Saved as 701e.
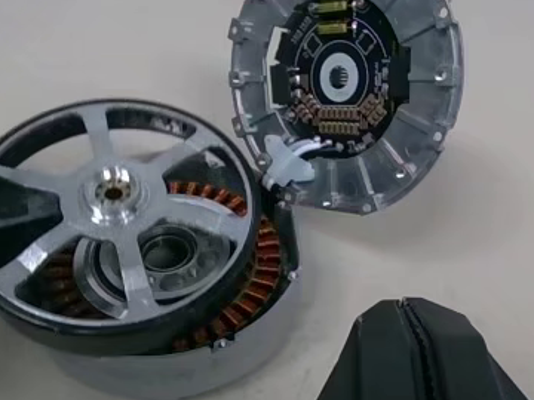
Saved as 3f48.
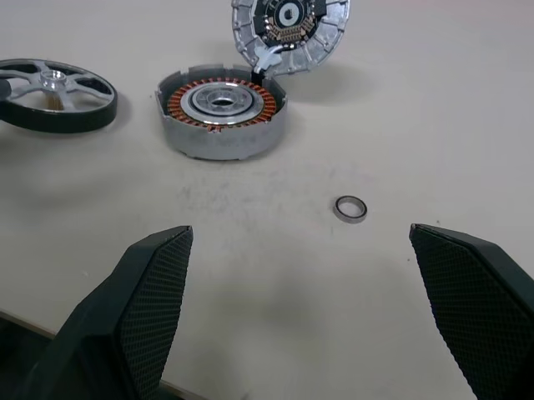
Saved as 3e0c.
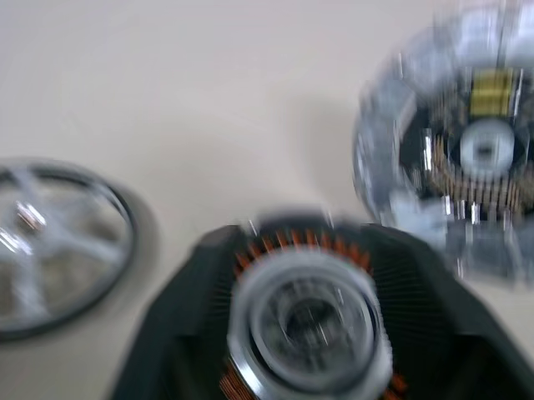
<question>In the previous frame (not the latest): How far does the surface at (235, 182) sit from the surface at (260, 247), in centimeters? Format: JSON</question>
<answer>{"answer_cm": 5.2}</answer>
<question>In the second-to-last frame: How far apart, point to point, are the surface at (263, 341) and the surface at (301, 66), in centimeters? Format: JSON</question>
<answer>{"answer_cm": 19.6}</answer>
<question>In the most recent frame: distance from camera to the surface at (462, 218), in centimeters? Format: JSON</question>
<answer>{"answer_cm": 11.8}</answer>
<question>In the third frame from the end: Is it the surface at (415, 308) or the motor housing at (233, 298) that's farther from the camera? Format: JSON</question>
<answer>{"answer": "motor housing at (233, 298)"}</answer>
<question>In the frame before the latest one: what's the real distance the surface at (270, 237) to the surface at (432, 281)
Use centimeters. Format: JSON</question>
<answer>{"answer_cm": 10.1}</answer>
